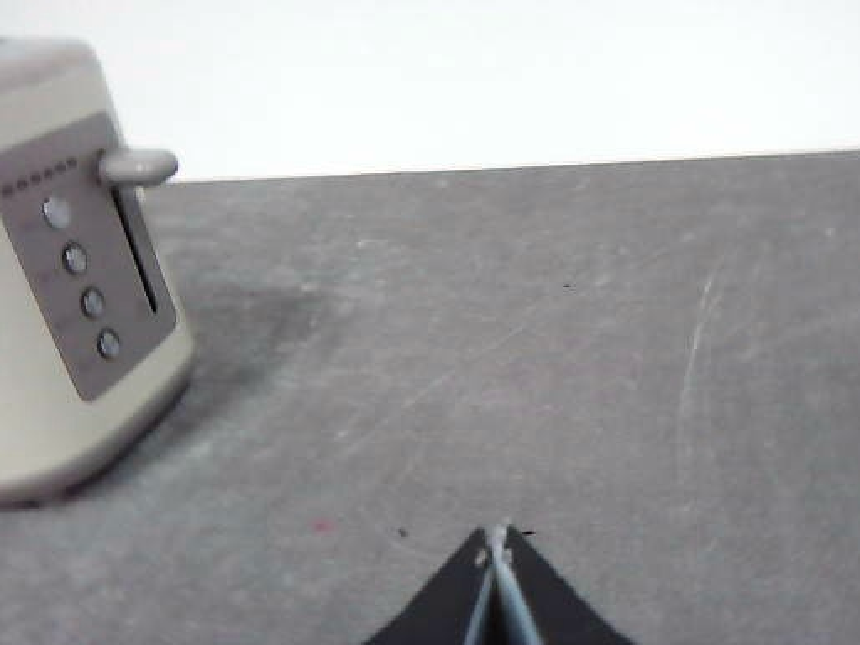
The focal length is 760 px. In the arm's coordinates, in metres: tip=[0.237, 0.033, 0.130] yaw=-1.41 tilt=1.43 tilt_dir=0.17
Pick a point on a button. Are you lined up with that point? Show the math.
Button: at (74, 259)
Where the gripper would land if lowered vertically: below the picture
Offset right in the picture ≈ -0.183 m
Offset up in the picture ≈ 0.223 m
Picture right, in the arm's axes = (cos(yaw), sin(yaw)) = (cos(-1.41), sin(-1.41)) = (0.160, -0.987)
Picture up, in the arm's axes = (-sin(yaw), cos(yaw)) = (0.987, 0.160)
Move = offset right × picture right + offset up × picture up = -0.183 × (0.160, -0.987) + 0.223 × (0.987, 0.160) = (0.191, 0.216) m
New position = tip + move = (0.237, 0.033) + (0.191, 0.216) = (0.428, 0.249) m
Distance to move = √(0.191² + 0.216²) = 0.288 m
Lined up (within 0.02 m)? 0.288 ≥ 0.02, so no
